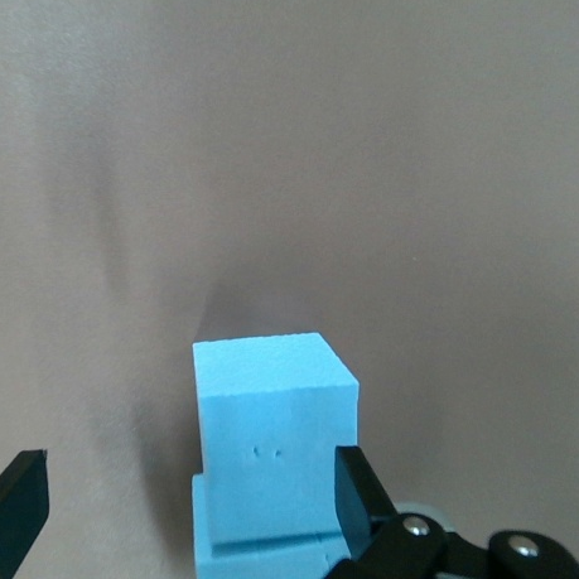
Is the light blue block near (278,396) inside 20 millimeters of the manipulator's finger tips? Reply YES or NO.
NO
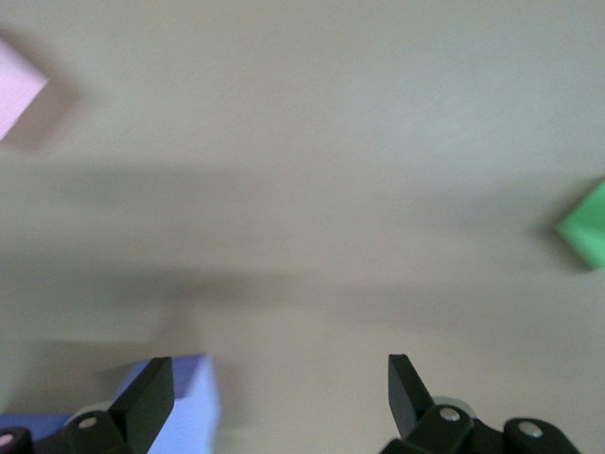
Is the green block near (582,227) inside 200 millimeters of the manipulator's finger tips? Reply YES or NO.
NO
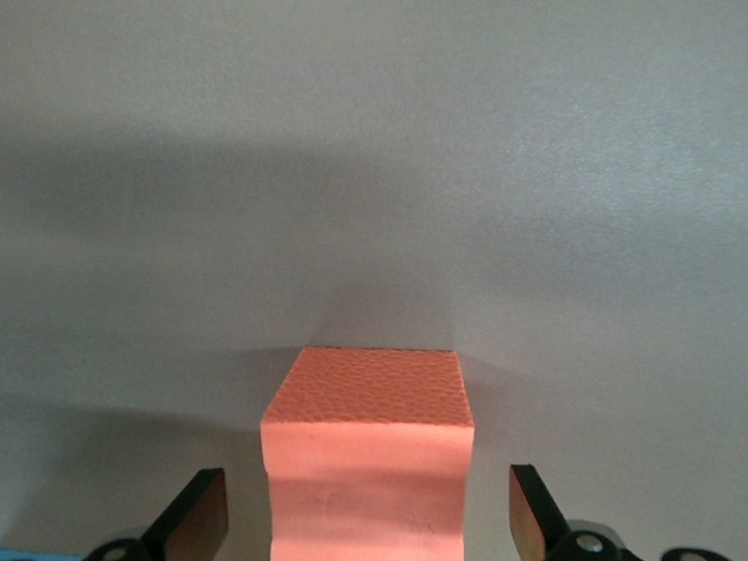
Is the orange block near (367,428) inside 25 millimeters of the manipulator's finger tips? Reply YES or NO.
NO
